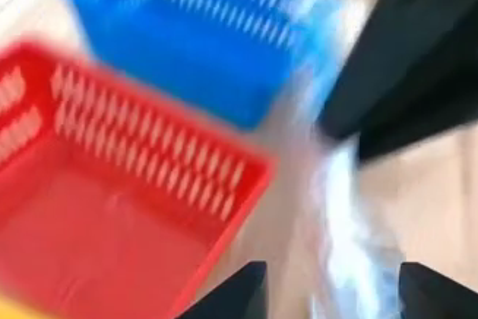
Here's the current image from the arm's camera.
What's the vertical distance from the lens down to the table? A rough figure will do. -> It's 24 cm up.
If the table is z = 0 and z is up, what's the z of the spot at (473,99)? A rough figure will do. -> It's 15 cm up.
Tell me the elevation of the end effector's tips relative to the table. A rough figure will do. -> The drop is 14 cm.
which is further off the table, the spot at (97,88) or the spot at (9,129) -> The spot at (97,88) is higher.
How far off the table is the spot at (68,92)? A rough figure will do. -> It's 4 cm up.
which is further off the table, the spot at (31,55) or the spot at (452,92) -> The spot at (452,92) is higher.
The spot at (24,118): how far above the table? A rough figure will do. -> It's 2 cm up.
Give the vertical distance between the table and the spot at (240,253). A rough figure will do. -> Its height is 0 cm.
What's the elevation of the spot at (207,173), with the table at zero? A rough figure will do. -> It's 3 cm up.
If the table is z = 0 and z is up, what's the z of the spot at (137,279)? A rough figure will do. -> Its height is 0 cm.
